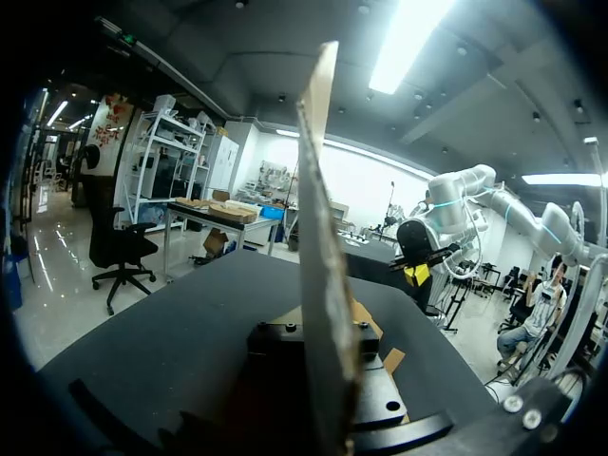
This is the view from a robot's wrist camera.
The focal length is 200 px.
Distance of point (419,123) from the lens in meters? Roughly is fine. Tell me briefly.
It's roughly 2.8 m from the lens.
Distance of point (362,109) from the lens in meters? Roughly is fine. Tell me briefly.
It's roughly 3.6 m from the lens.
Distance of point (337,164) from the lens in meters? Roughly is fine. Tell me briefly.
It's roughly 4.7 m from the lens.
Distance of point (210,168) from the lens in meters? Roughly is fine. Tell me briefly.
It's roughly 3.3 m from the lens.
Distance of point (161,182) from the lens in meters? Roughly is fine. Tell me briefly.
It's roughly 2.1 m from the lens.
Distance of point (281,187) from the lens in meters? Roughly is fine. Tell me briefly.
It's roughly 4.7 m from the lens.
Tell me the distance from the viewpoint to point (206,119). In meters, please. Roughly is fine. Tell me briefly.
Point (206,119) sits about 2.7 m away.
